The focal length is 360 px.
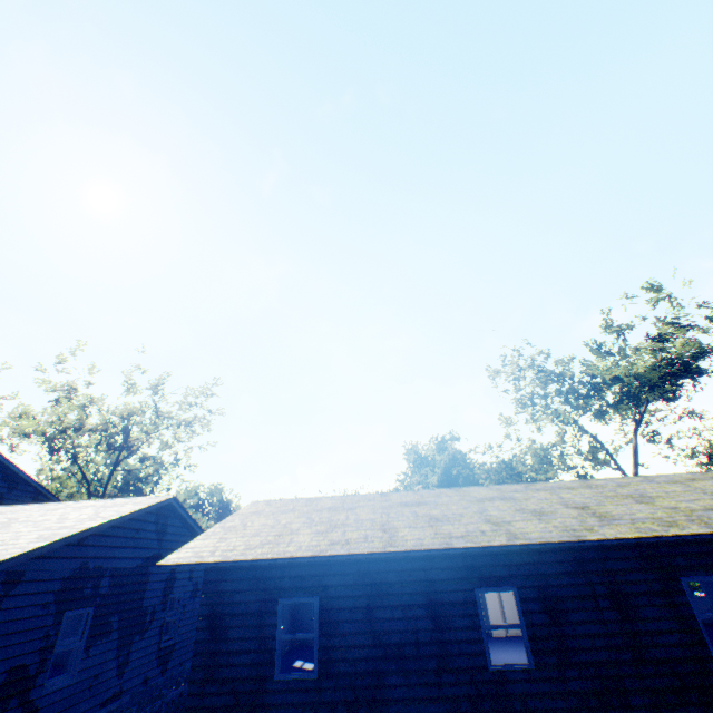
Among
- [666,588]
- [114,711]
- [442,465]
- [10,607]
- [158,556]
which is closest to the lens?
[10,607]

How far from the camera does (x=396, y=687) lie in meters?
8.19

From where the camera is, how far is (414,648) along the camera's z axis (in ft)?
27.9

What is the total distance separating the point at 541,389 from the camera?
104 feet

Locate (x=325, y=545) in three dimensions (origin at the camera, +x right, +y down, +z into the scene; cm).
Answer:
(-78, 480, 906)

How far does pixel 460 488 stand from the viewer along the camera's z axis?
14.7 m

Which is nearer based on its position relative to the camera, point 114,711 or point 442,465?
point 114,711

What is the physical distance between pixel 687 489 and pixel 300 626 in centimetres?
1694

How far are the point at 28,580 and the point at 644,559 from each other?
1486 cm

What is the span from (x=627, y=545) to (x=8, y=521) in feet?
57.5

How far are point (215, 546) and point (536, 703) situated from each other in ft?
27.5

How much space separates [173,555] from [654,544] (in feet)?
40.6

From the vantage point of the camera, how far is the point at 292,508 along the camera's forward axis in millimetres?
13367

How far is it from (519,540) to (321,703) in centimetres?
588

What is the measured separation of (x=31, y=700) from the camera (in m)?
8.07

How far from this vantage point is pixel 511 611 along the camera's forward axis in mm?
16703

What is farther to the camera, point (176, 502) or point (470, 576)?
point (176, 502)

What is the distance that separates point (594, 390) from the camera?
27734 mm

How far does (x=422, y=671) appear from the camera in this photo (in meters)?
8.30

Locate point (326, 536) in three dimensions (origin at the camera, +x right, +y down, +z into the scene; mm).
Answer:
(-809, 4933, 9773)

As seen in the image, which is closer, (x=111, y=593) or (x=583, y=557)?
(x=583, y=557)

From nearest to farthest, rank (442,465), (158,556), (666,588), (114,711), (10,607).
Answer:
(10,607), (666,588), (114,711), (158,556), (442,465)

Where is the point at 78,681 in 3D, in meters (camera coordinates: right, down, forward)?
(-7.24, 8.46, 9.29)
